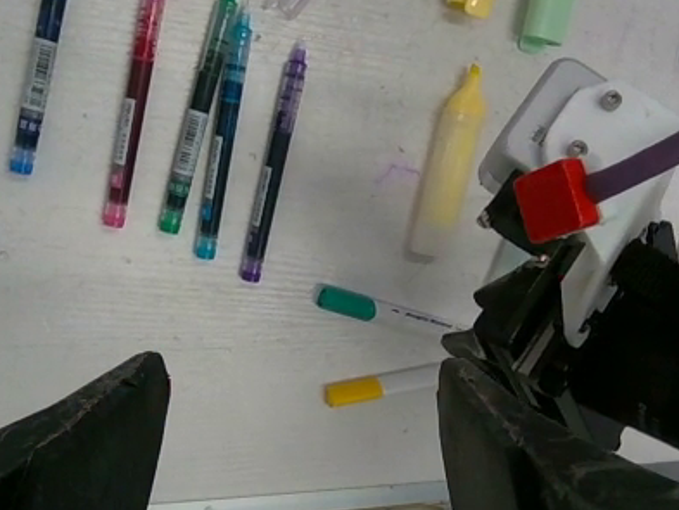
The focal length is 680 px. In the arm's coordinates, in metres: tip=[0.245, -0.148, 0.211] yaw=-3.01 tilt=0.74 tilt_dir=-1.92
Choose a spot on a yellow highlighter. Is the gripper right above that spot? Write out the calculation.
Yellow highlighter: pixel (446, 177)
Spot straight below the gripper: (157, 236)
Gap right in the image ≈ 0.150 m
Gap up in the image ≈ 0.026 m
Image right, in the arm's axes = (cos(yaw), sin(yaw)) = (cos(-3.01), sin(-3.01)) = (-0.991, -0.131)
Image up, in the arm's axes = (-sin(yaw), cos(yaw)) = (0.131, -0.991)
Move = gap right * image right + gap up * image up = 0.150 * (-0.991, -0.131) + 0.026 * (0.131, -0.991) = (-0.145, -0.045) m
Target = tip + move = (0.245, -0.148) + (-0.145, -0.045) = (0.100, -0.193) m
Distance to move = sqrt((-0.145)^2 + (-0.045)^2) = 0.152 m
Lined up (within 0.02 m)? 0.152 >= 0.02, so no
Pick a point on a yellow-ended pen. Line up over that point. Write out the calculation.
Yellow-ended pen: pixel (368, 388)
Spot straight below the gripper: (157, 236)
Gap right in the image ≈ 0.111 m
Gap up in the image ≈ -0.091 m
Image right, in the arm's axes = (cos(yaw), sin(yaw)) = (cos(-3.01), sin(-3.01)) = (-0.991, -0.131)
Image up, in the arm's axes = (-sin(yaw), cos(yaw)) = (0.131, -0.991)
Move = gap right * image right + gap up * image up = 0.111 * (-0.991, -0.131) + (-0.091) * (0.131, -0.991) = (-0.122, 0.076) m
Target = tip + move = (0.245, -0.148) + (-0.122, 0.076) = (0.123, -0.072) m
Distance to move = sqrt((-0.122)^2 + 0.076^2) = 0.144 m
Already lined up (within 0.02 m)? 0.144 >= 0.02, so no
